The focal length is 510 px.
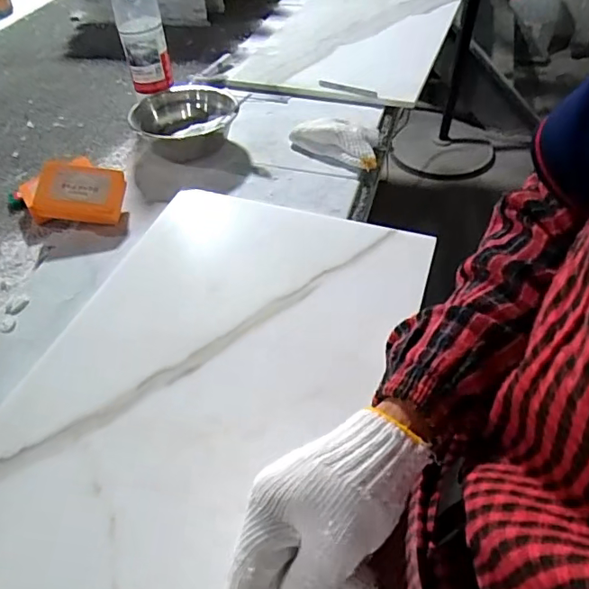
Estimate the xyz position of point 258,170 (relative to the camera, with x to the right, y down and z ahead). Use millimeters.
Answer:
(-48, -163, 665)

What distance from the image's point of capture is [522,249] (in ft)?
1.122

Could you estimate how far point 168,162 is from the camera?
0.676m

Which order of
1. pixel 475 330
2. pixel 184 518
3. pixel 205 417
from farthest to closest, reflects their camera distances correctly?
pixel 205 417 > pixel 184 518 > pixel 475 330

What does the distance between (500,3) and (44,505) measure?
2737 mm

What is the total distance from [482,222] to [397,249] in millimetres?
1778

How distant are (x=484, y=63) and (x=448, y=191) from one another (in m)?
0.512

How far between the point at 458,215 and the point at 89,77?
159.9 cm

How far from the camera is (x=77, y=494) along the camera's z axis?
0.356 meters

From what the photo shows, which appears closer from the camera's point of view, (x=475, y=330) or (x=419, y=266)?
(x=475, y=330)

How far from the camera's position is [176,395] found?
0.414m

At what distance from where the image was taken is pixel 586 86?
0.942 feet

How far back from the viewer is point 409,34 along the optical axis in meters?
1.025

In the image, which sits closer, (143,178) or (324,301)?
(324,301)

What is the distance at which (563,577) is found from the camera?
0.191 meters

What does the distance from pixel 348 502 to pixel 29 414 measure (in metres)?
0.281

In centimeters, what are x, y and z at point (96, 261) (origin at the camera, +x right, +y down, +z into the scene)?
(-21.8, -3.6, 54.5)

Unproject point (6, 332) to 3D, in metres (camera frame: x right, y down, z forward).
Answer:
(-0.280, 0.037, 0.476)

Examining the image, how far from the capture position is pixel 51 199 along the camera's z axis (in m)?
0.561

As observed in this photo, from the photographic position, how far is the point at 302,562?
263 millimetres

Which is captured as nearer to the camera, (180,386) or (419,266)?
(180,386)

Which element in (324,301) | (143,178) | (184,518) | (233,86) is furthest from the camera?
(233,86)

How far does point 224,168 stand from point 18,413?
0.396 m
